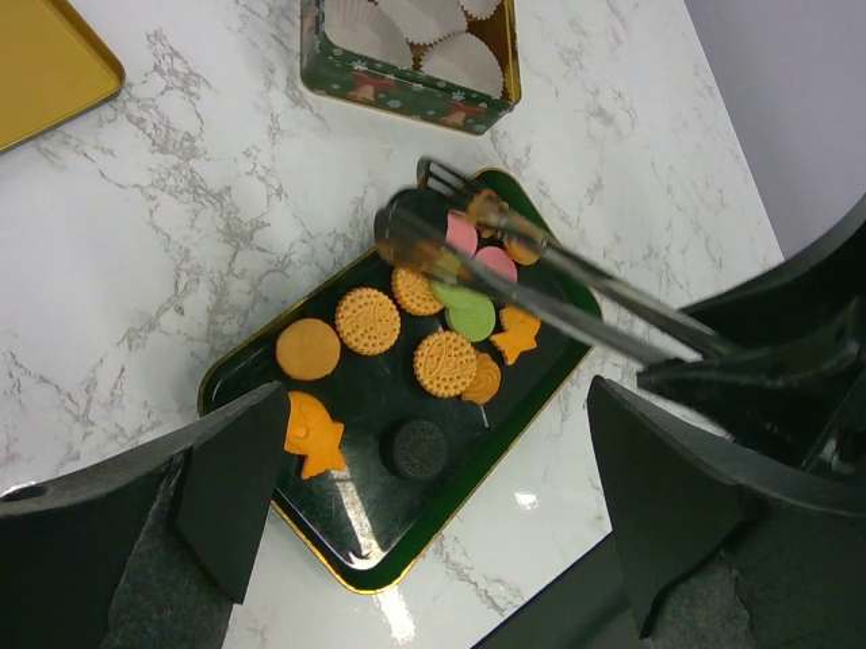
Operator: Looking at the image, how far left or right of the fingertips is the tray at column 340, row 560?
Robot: Left: 0.064m.
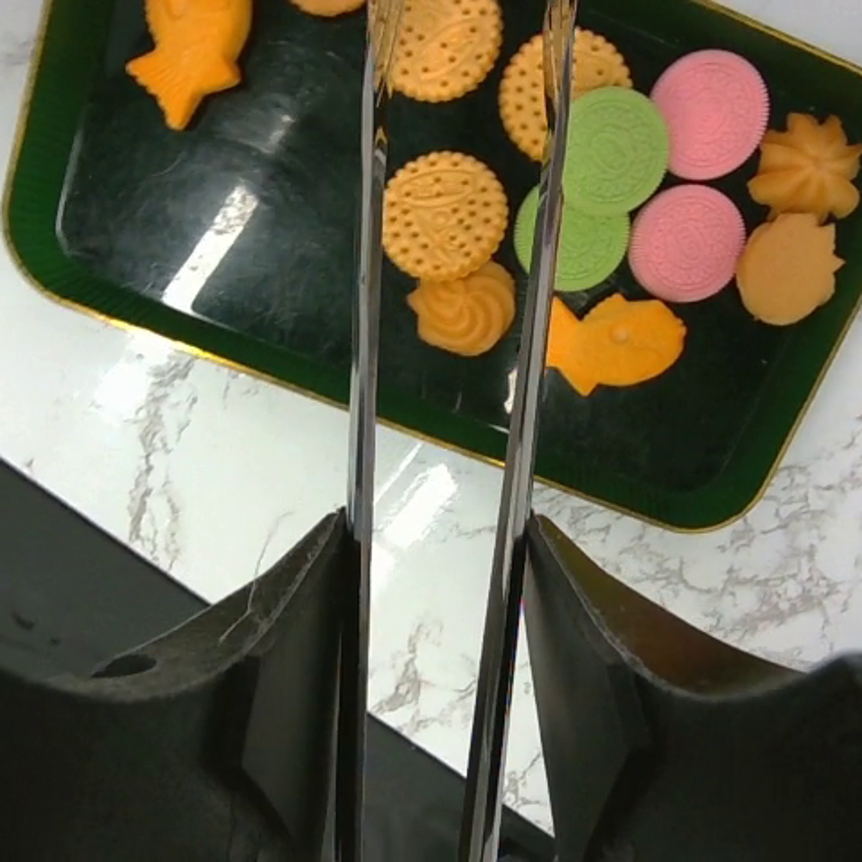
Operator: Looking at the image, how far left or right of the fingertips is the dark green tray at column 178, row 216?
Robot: Left: 0.102m.
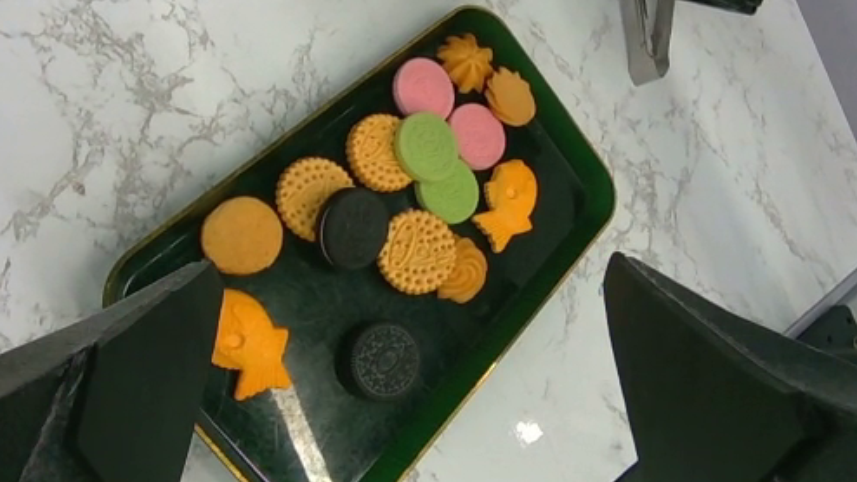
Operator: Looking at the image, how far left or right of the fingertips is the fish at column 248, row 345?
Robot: Left: 0.082m.
